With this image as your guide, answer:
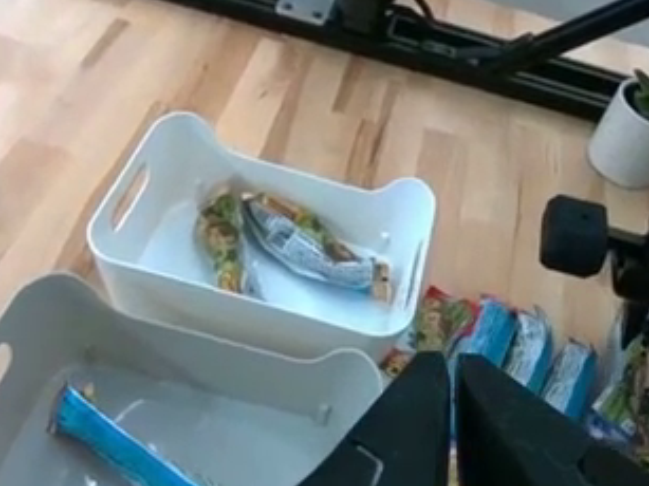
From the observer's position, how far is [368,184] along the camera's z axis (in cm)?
57.3

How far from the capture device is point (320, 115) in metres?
0.620

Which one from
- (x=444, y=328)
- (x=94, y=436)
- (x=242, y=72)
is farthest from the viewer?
(x=242, y=72)

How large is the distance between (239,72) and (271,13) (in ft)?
0.268

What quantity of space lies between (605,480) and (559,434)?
1.1cm

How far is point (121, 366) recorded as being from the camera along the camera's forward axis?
418 mm

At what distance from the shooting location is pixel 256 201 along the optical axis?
1.631 ft

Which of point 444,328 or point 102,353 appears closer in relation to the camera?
point 102,353

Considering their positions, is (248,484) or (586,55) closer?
(248,484)

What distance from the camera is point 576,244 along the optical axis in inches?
16.79

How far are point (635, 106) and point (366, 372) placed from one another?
1.341 ft

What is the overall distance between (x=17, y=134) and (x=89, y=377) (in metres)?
0.235

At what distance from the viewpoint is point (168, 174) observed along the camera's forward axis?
19.22 inches

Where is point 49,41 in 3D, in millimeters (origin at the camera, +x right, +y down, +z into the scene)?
(-239, -177, 628)

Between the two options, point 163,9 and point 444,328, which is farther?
point 163,9

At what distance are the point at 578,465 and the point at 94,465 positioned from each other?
362mm

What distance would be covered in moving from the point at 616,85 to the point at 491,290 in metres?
0.318

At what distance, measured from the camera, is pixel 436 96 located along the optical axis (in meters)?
0.665

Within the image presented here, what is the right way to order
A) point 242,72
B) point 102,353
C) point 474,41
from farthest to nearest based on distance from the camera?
point 474,41 → point 242,72 → point 102,353

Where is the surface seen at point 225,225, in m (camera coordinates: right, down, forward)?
(-0.068, -0.012, 0.487)

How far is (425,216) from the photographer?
1.477 ft

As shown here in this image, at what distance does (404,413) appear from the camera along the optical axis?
0.264ft

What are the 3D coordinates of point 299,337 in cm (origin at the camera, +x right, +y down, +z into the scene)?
(-1.3, 5.3, 38.7)
